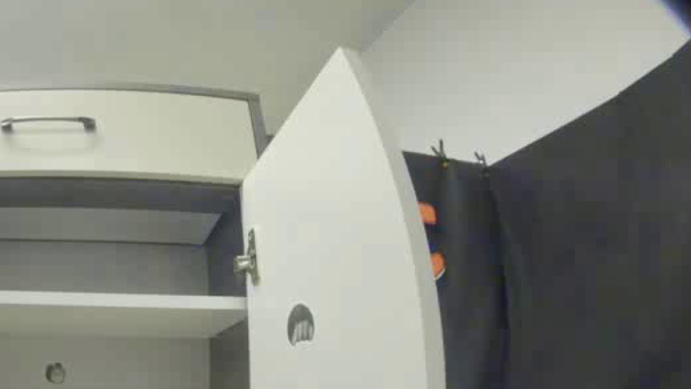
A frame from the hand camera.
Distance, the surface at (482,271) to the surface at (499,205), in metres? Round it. Between the surface at (482,271) and the surface at (499,205), the distance is 0.26 m.
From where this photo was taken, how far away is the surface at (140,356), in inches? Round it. The surface at (140,356) lies at roughly 22 in from the camera.
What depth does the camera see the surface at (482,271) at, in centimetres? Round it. The distance from the camera to the surface at (482,271) is 105 cm.
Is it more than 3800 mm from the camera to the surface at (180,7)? No
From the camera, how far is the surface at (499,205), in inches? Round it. Seen from the camera, the surface at (499,205) lies at a depth of 48 in.
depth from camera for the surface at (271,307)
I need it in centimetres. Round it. The estimated depth of the surface at (271,307) from the camera is 38 cm.
